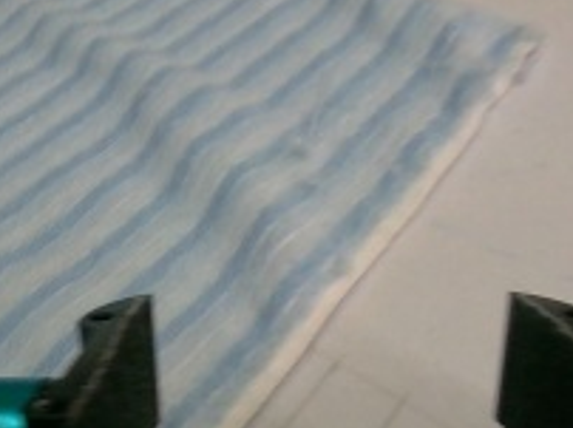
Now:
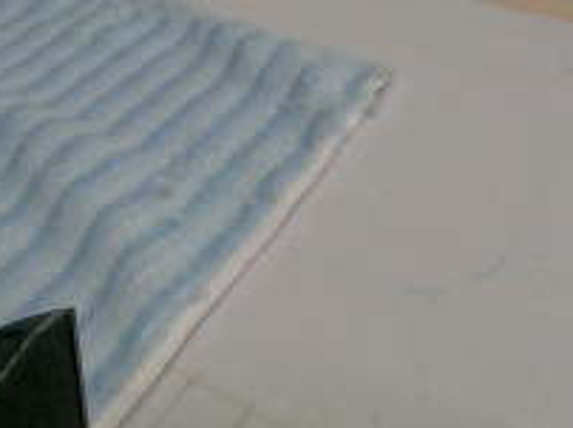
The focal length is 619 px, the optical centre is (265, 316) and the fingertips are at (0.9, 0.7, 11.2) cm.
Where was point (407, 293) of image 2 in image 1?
[572, 283]
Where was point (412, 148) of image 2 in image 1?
[570, 120]
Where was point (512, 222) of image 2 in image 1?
out of view
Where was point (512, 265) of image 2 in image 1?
out of view
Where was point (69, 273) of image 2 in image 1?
[198, 236]
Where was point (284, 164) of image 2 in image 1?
[428, 131]
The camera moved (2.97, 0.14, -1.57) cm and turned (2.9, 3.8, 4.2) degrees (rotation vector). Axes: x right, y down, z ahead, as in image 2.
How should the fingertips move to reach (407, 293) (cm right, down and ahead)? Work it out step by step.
Same point in image 1: (572, 283)
Lens distortion: small
Corrected for the turn = (572, 283) rotated by (-2.9, -3.8, -4.2) degrees = (520, 295)
Parallax in x = 520 - 407 = 113 px
Pixels from centre = 520 - 265 = 255 px
Depth = (focal length * move right - pixels from centre * move ahead) / parallax = (619 * 2.97 - 255 * (-1.57)) / 113 = (1838.43 - (-400.35)) / 113 = 2238.78 / 113 = 19.8 cm
Right of the camera = (x - centre x) * depth / focal length = (407 - 265) * 19.8 / 619 = 4.5 cm
Down from the camera = (y - centre y) * depth / focal length = (293 - 316) * 19.8 / 619 = -0.7 cm
From the fingertips = (right, down, depth) - fingertips = (4.5, -0.7, 19.8) - (0.9, 0.7, 11.2) = (3.6, -1.4, 8.6) cm
Is that point where the fingertips would close? no
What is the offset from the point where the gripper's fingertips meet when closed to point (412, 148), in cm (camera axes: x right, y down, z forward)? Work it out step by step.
Same point in image 1: (570, 120)
Lens distortion: small
Corrected for the turn = (570, 120) rotated by (-2.9, -3.8, -4.2) degrees = (503, 140)
Parallax in x = 503 - 412 = 91 px
Pixels from centre = 503 - 265 = 238 px
Depth = (focal length * move right - pixels from centre * move ahead) / parallax = (619 * 2.97 - 238 * (-1.57)) / 91 = (1838.43 - (-373.66)) / 91 = 2212.09 / 91 = 24.3 cm
Right of the camera = (x - centre x) * depth / focal length = (412 - 265) * 24.3 / 619 = 5.8 cm
Down from the camera = (y - centre y) * depth / focal length = (148 - 316) * 24.3 / 619 = -6.6 cm
From the fingertips = (right, down, depth) - fingertips = (5.8, -6.6, 24.3) - (0.9, 0.7, 11.2) = (4.9, -7.3, 13.1) cm
Is that point where the fingertips would close? no
